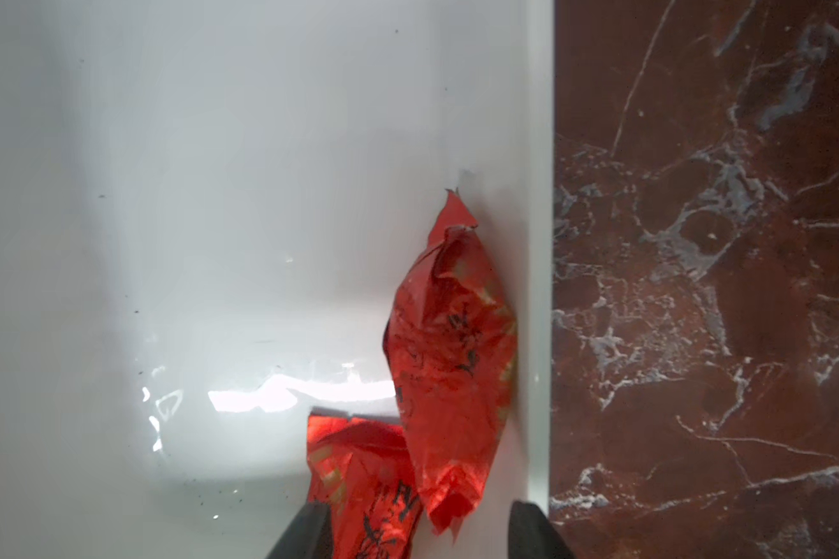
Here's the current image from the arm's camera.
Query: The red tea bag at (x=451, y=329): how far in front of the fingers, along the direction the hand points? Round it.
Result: Something like 4 cm.
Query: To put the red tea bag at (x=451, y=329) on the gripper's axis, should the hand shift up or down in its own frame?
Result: It's up.
